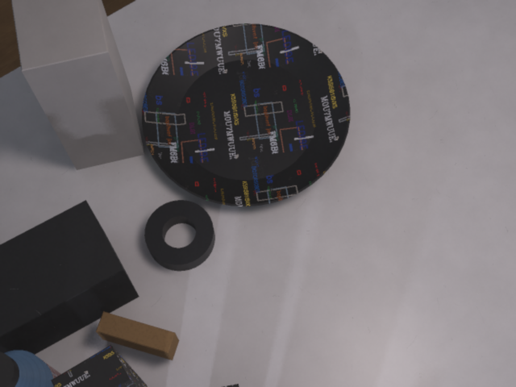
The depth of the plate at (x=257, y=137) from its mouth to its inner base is 16 mm.
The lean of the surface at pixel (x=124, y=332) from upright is 90°.
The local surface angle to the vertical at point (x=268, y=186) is 65°.
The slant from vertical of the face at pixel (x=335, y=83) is 61°.
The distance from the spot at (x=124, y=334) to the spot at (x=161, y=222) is 116 mm.
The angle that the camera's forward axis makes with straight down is 24°.
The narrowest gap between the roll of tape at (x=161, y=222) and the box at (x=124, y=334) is 62 mm.
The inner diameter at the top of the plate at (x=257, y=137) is 206 mm.
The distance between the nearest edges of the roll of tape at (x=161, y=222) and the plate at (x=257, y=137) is 6 mm.
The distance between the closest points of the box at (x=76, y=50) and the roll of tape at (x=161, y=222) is 67 mm.
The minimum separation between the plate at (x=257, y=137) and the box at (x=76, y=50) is 4 mm.
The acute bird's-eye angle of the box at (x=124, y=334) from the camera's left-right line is 17°.
